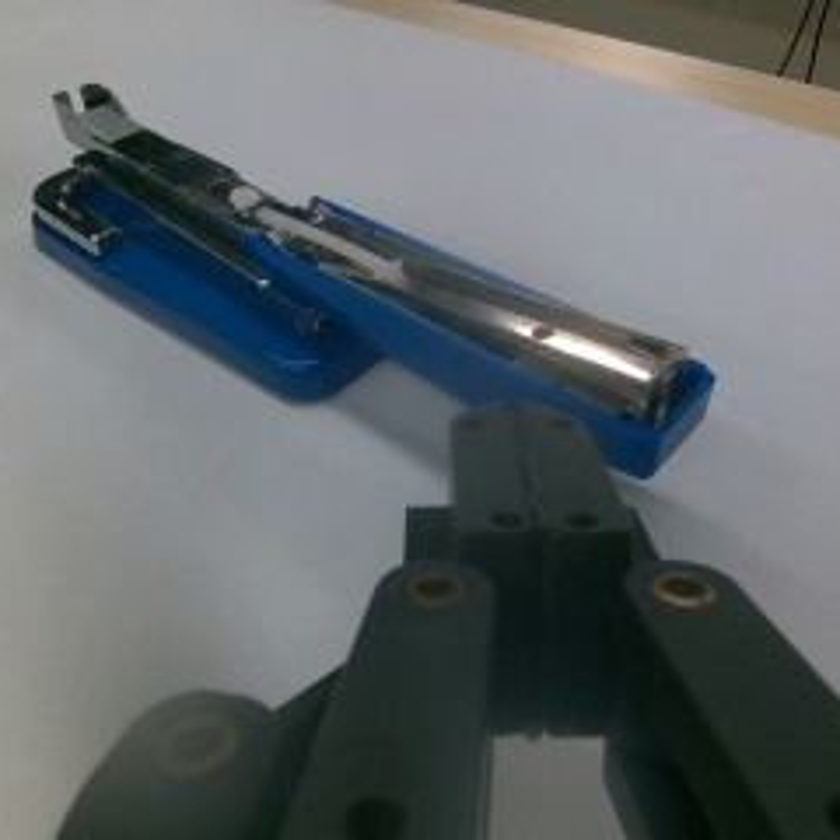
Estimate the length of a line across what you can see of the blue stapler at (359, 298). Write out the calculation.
Actual span ~ 4.4 cm
Endpoints: (316, 397), (390, 231)
Span in pixels = sqrt((390 - 316)**2 + (397 - 231)**2) = 182 px
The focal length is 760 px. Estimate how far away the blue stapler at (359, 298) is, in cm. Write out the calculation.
Distance = focal length * actual span / span in pixels = 760 * 4.4 / 182 = 18.4 cm
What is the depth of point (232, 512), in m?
0.164
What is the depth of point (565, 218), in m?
0.247
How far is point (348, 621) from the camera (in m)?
0.145
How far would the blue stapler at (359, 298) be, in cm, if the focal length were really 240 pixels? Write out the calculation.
Distance = focal length * actual span / span in pixels = 240 * 4.4 / 182 = 5.8 cm
